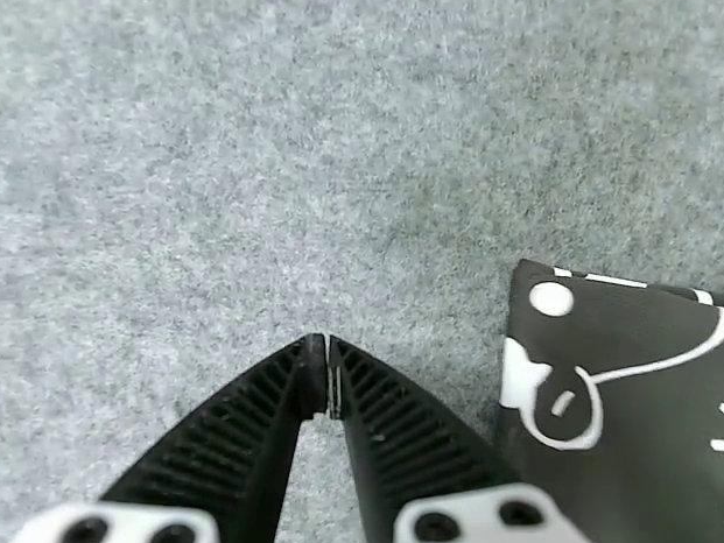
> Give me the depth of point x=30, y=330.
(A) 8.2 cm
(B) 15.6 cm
(B) 15.6 cm
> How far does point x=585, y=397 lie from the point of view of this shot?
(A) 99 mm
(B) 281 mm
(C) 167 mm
(C) 167 mm
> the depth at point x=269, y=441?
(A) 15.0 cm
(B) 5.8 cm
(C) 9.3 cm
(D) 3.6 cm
(C) 9.3 cm
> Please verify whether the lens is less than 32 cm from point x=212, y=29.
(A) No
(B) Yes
(B) Yes
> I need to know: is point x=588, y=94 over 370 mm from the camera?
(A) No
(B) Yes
(A) No
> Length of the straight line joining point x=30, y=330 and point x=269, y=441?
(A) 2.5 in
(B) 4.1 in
(B) 4.1 in
